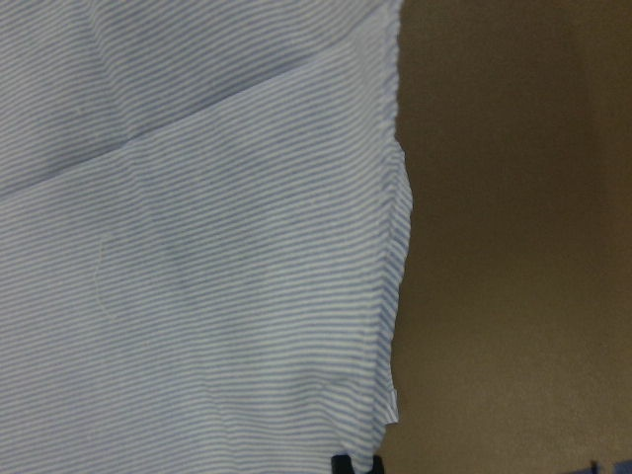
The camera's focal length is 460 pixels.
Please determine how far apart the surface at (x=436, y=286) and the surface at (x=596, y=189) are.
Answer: around 80 mm
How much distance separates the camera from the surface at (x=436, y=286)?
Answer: around 209 mm
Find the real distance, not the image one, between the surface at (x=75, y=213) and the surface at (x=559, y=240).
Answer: around 222 mm
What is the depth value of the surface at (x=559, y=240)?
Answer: around 201 mm
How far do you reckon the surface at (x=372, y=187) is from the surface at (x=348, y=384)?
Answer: around 75 mm
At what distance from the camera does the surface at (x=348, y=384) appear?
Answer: around 159 mm
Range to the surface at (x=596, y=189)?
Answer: around 196 mm
